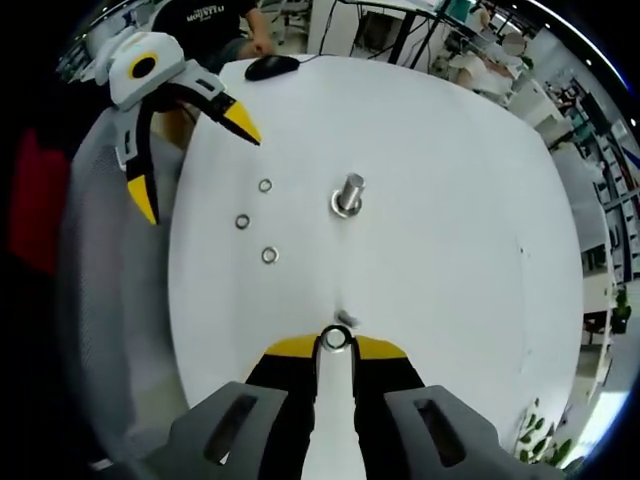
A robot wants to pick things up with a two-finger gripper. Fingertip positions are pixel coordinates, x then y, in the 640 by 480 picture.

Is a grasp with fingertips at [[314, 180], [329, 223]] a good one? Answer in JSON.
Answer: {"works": false, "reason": "misses"}

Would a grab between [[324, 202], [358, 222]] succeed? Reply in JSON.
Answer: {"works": false, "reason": "slips"}

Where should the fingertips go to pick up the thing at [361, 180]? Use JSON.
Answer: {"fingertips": [[332, 188], [366, 204]]}

